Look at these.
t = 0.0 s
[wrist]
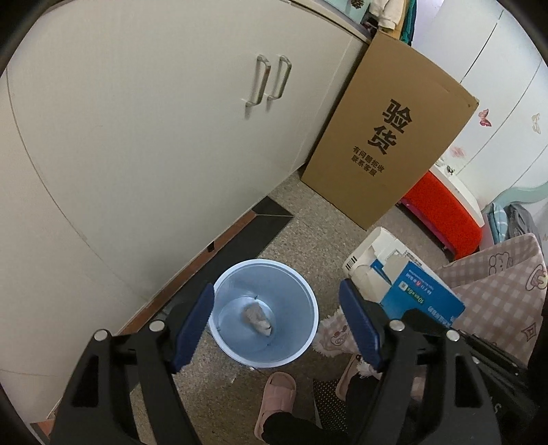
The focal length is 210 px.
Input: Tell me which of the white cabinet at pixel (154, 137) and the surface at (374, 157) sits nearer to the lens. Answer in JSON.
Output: {"estimate": "white cabinet at pixel (154, 137)"}
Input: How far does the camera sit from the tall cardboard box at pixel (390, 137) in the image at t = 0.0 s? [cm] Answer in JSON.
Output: {"estimate_cm": 65.6}
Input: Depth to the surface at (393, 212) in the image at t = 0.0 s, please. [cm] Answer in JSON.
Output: {"estimate_cm": 115.8}
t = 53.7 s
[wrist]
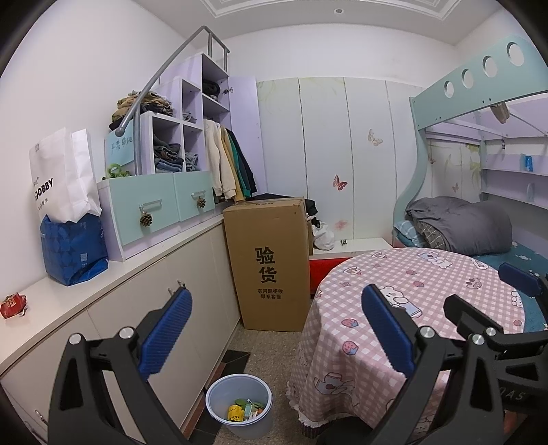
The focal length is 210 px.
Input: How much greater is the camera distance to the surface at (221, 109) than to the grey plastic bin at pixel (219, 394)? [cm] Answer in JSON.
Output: {"estimate_cm": 87.0}
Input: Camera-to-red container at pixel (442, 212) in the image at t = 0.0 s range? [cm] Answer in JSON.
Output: {"estimate_cm": 98.9}
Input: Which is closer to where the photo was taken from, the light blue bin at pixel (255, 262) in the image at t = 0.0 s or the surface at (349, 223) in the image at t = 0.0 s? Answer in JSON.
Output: {"estimate": "light blue bin at pixel (255, 262) in the image at t = 0.0 s"}
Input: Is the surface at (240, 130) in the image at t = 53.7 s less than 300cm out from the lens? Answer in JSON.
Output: {"estimate": true}
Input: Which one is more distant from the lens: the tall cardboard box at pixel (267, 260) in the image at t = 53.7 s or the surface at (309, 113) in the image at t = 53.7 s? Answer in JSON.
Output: {"estimate": "surface at (309, 113) in the image at t = 53.7 s"}
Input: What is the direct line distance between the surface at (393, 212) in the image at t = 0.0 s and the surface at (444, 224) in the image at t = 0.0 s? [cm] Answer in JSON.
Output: {"estimate_cm": 37.3}
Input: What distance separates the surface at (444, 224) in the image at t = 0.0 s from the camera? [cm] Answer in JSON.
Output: {"estimate_cm": 101.6}
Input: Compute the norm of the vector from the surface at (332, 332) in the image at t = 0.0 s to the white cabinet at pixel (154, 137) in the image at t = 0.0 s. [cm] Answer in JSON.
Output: {"estimate_cm": 54.3}
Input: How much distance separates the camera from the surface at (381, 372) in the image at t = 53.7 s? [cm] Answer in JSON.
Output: {"estimate_cm": 22.2}
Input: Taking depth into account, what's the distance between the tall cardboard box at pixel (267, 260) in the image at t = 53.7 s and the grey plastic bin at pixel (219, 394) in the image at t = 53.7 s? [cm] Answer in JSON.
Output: {"estimate_cm": 74.2}
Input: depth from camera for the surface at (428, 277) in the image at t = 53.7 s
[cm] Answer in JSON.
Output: {"estimate_cm": 43.6}
